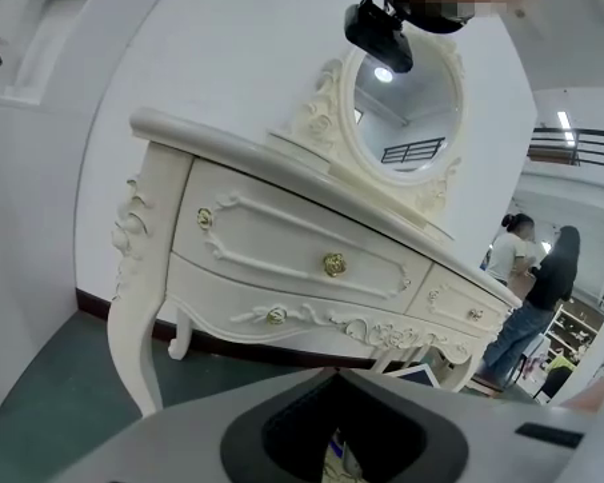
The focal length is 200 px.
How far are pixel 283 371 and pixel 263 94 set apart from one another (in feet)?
3.471

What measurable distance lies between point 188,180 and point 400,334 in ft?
1.398

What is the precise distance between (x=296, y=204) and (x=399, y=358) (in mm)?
1198

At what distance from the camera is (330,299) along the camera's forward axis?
29.3 centimetres

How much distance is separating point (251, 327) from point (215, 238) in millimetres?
129

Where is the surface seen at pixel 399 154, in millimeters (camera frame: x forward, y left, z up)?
(677, -348, 336)

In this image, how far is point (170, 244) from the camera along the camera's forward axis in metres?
0.243

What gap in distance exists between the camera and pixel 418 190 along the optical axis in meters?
0.674

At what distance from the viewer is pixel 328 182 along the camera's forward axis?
0.707 feet

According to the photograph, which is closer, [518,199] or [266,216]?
[266,216]

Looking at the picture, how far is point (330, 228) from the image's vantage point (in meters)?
0.248

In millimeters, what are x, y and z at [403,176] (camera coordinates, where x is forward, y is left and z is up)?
(654, -351, 240)

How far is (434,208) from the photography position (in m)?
0.698

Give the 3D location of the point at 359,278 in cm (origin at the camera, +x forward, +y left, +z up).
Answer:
(28.9, -8.5, -5.4)

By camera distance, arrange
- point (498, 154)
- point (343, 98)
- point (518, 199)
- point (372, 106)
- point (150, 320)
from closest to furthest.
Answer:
point (150, 320) < point (343, 98) < point (372, 106) < point (498, 154) < point (518, 199)

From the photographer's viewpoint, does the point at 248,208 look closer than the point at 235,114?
Yes

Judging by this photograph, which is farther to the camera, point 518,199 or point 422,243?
point 518,199

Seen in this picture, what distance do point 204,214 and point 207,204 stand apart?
0.011m

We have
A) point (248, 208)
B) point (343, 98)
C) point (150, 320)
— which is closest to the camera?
point (248, 208)

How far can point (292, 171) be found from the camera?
0.205 m

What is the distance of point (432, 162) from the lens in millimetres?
674

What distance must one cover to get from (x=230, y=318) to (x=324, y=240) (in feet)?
0.528

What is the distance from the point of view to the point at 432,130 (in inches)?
26.08
